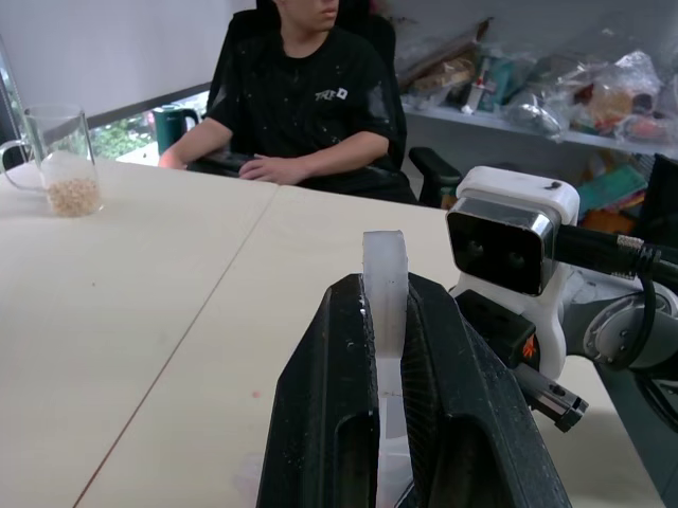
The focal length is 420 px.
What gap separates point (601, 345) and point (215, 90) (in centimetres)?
107.3

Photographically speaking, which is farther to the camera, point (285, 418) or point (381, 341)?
point (381, 341)

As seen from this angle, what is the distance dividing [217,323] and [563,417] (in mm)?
292

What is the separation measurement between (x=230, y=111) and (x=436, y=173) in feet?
1.78

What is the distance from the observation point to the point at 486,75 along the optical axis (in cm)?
141.6

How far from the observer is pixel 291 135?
1.02 metres

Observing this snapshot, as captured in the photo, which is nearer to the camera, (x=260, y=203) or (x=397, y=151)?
(x=260, y=203)

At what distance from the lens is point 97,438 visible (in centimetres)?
27.1

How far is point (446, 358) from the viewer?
6.6cm

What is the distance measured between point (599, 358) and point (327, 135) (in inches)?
34.13

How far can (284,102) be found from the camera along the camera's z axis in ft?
3.30

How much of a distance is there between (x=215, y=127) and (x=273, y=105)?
15.2cm

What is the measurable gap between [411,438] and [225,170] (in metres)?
0.92

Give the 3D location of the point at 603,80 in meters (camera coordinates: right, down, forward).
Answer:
(0.845, -0.567, 1.317)

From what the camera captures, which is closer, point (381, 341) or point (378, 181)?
point (381, 341)

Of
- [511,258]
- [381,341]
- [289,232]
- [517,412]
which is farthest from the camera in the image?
[289,232]

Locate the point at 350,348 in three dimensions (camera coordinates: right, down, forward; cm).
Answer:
(0.2, 1.5, 6.9)

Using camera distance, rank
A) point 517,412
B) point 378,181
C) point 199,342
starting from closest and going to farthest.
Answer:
1. point 517,412
2. point 199,342
3. point 378,181

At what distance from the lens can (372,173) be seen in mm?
1037

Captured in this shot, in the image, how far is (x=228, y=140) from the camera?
1029 mm

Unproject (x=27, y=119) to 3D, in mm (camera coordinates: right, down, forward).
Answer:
(-344, -152, 451)

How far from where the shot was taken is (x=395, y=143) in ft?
3.54

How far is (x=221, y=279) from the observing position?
16.97 inches
